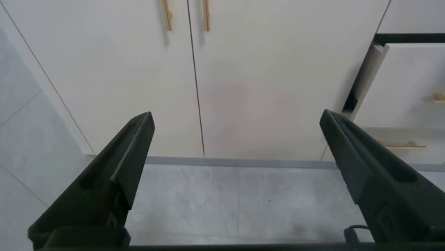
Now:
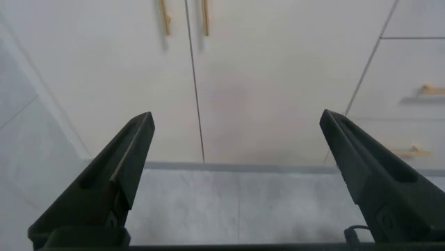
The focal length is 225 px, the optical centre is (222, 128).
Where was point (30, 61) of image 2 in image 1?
[34, 55]
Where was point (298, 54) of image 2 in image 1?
[297, 49]
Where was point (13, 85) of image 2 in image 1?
[18, 79]
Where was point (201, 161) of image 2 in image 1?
[201, 156]
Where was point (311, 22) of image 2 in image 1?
[309, 18]
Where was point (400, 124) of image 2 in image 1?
[397, 119]
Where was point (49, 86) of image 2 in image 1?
[52, 80]
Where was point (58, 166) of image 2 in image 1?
[60, 160]
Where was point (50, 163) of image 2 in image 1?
[53, 157]
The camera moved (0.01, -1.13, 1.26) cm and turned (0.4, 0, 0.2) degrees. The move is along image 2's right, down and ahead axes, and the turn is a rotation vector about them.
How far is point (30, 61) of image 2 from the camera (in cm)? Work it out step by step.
Same point in image 1: (34, 55)
Lens distortion: too large to triangulate
Estimated depth: about 53.1 cm
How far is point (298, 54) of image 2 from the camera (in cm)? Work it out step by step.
Same point in image 1: (297, 49)
Lens distortion: small
Corrected for the turn = (297, 49) rotated by (-0.4, 0, -0.2) degrees = (297, 50)
Shift in y = 50 - 54 = -4 px, too small to triangulate
Estimated depth: about 50.8 cm
